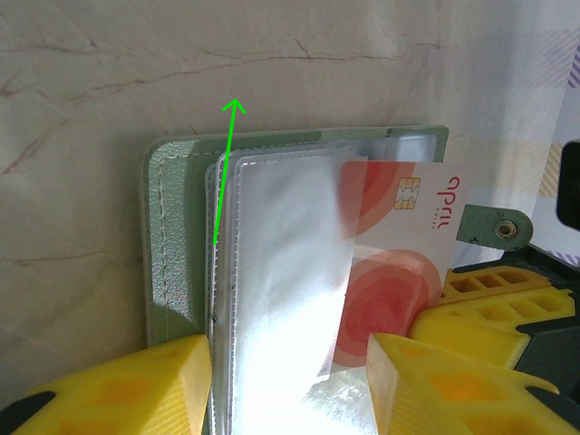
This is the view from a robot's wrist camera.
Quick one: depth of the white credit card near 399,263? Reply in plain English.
Looks like 132 millimetres.
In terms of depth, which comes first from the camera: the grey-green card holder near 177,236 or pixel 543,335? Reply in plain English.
It looks like the grey-green card holder near 177,236 is nearer.
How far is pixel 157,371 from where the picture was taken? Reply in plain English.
Somewhere near 70 millimetres.
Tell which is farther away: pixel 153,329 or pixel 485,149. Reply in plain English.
Farther: pixel 485,149
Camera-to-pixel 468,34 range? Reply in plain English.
About 192 millimetres.
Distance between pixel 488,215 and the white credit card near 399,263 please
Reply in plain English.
They're about 81 millimetres apart.
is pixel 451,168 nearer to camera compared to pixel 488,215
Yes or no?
yes
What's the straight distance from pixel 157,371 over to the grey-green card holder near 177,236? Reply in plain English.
roughly 28 millimetres
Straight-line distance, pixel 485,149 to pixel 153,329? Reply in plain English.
Best guess: 271 millimetres.
